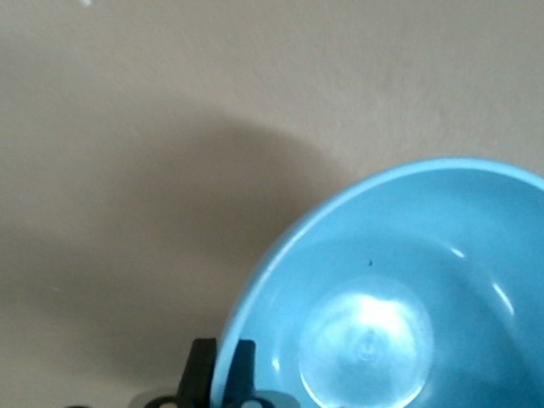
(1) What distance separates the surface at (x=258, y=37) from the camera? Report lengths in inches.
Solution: Approximately 8.8 inches.
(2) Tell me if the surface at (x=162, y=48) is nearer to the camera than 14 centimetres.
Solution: No
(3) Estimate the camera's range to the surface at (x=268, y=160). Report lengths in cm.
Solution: Close to 23.5 centimetres.
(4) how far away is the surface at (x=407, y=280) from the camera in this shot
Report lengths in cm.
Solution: That's 19.7 centimetres.
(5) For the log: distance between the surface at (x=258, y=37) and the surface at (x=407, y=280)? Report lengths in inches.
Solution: approx 4.7 inches
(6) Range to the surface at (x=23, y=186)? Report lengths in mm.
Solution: 214 millimetres.
